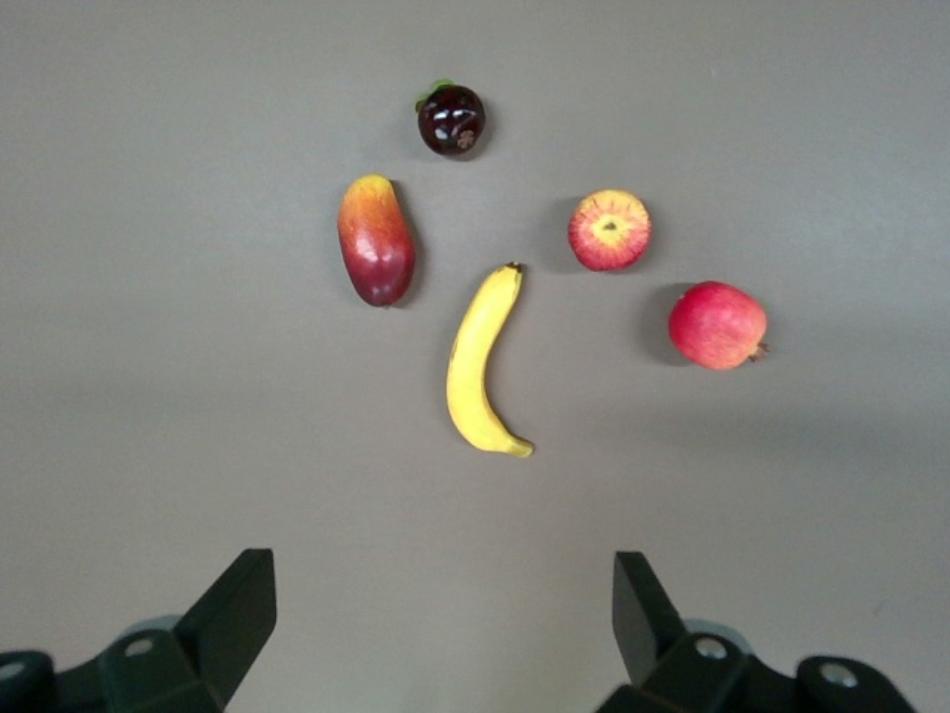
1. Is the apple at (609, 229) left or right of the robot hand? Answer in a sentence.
The side of the gripper that the apple at (609, 229) is on is the right.
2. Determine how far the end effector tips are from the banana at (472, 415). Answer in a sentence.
The banana at (472, 415) sits 39.9 centimeters from the gripper's fingertips.
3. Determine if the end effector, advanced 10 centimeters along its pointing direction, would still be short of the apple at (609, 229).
Yes
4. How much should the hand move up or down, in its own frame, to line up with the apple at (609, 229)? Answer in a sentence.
In gripper coordinates, the vertical correction needed to align with the apple at (609, 229) is 14.6 centimeters up.
